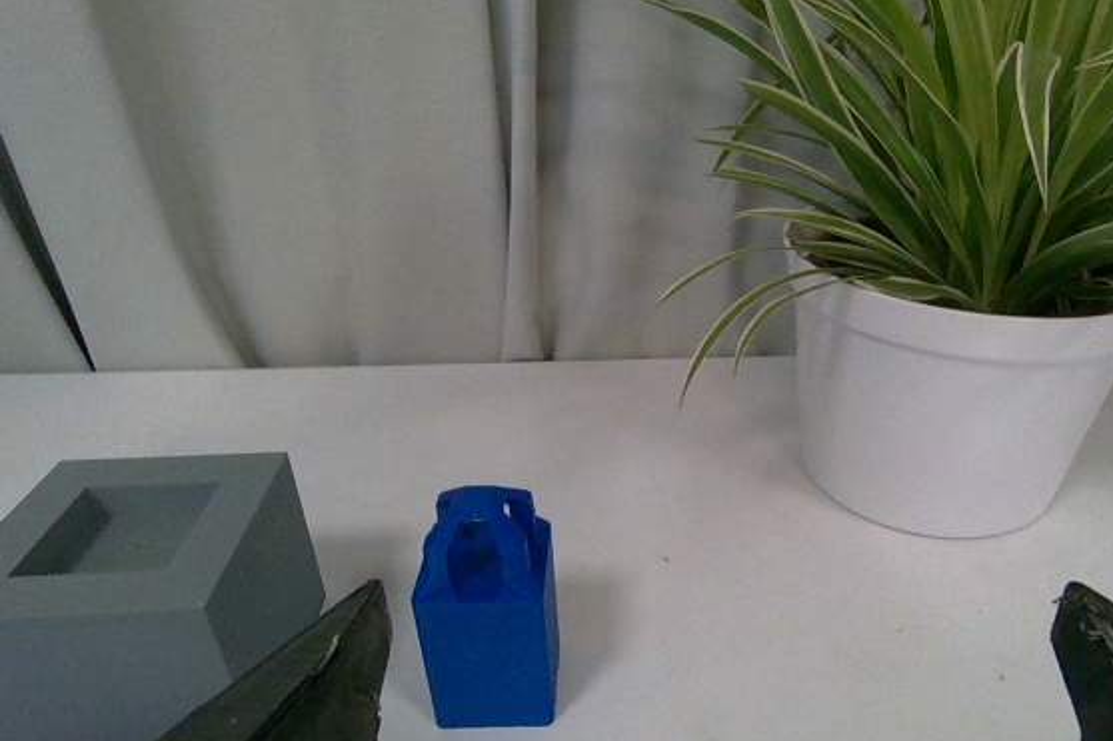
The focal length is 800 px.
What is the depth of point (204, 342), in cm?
56.4
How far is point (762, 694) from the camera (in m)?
0.326
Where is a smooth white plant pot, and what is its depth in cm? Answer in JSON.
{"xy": [960, 412], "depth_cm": 36.3}
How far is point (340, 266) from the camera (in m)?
0.542
